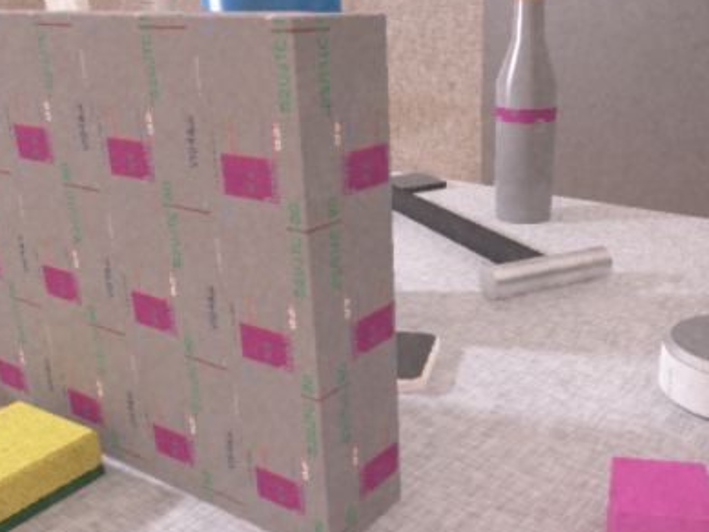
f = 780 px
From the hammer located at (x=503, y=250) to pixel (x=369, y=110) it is 369 mm.
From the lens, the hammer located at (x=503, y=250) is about 637 mm away.
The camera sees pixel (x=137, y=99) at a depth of 311 mm.
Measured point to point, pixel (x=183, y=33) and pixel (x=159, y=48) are 15 mm apart.
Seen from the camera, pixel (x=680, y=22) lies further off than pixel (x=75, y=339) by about 560 mm.
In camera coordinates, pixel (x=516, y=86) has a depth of 738 mm.
